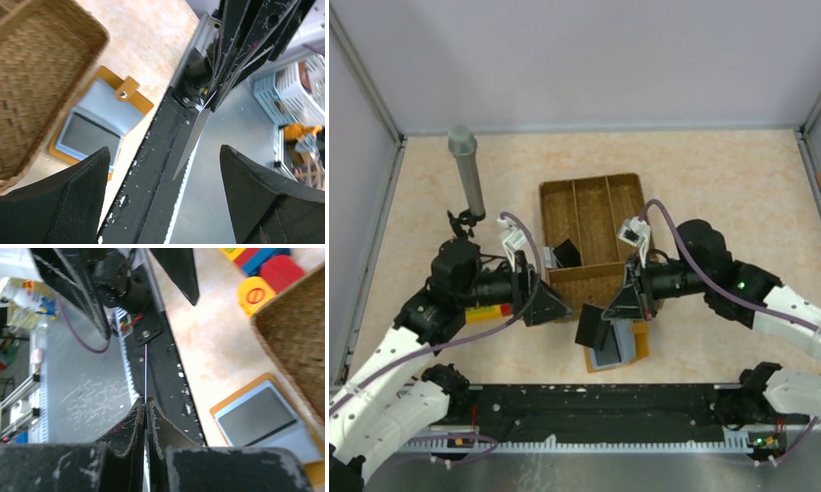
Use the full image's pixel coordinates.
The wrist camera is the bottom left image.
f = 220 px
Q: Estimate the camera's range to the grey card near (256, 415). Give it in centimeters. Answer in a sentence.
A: The distance from the camera to the grey card near (256, 415) is 29.7cm.
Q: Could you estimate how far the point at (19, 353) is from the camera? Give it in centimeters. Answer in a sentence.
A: The point at (19, 353) appears at a camera distance of 319.2cm.
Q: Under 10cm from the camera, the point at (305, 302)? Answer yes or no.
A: No.
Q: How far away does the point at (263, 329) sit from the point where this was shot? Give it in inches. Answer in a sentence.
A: Along the camera's viewing axis, the point at (263, 329) is 11.8in out.
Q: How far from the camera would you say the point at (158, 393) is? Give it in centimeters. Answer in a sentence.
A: The distance between the lens and the point at (158, 393) is 41.1cm.
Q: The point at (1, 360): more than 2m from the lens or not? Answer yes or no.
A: Yes.
